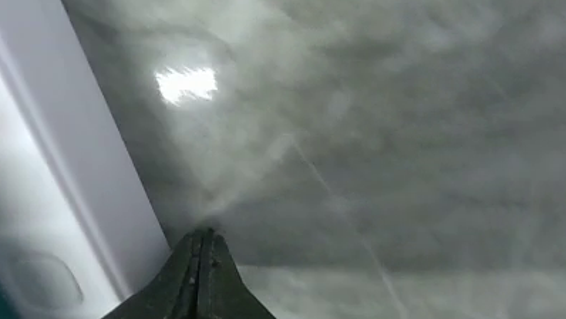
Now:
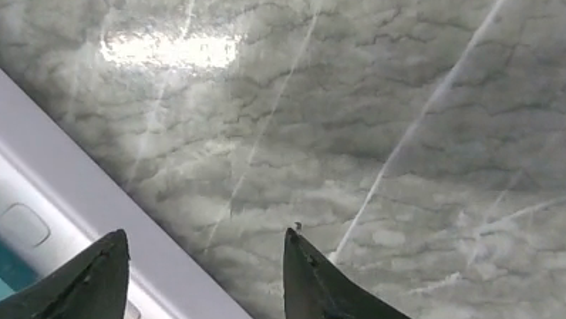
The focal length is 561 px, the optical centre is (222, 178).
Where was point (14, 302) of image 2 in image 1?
on the gripper
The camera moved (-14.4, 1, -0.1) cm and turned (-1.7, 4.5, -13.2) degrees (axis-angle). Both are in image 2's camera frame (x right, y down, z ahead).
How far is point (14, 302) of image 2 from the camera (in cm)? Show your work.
In image 1: it moves with the camera, so can't triangulate
Depth ≈ 9.6 cm
